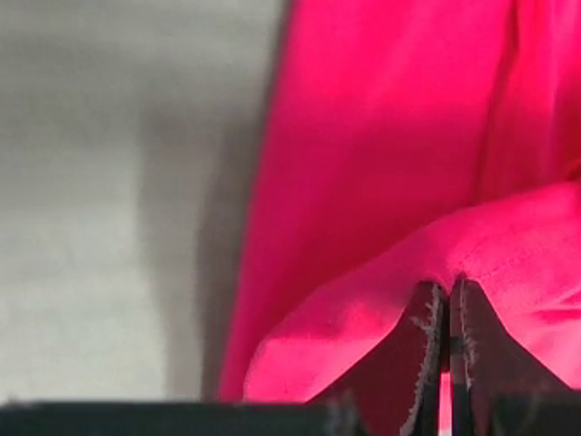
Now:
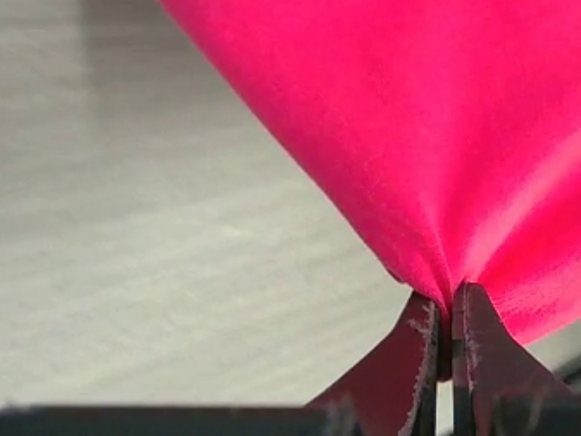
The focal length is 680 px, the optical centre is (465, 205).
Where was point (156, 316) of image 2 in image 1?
out of view
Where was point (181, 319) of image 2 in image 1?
out of view
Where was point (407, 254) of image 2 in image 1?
moved
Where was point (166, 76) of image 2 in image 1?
out of view
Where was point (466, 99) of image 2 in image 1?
out of view
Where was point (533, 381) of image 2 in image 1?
on the gripper
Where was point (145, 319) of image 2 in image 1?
out of view
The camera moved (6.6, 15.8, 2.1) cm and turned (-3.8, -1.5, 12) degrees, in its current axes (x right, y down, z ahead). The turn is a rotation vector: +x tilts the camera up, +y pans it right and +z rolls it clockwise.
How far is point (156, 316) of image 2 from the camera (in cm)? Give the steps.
In image 1: out of view, so can't triangulate
Estimated depth ≈ 25.0 cm
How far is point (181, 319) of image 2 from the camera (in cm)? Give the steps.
In image 1: out of view, so can't triangulate
Estimated depth ≈ 25.7 cm
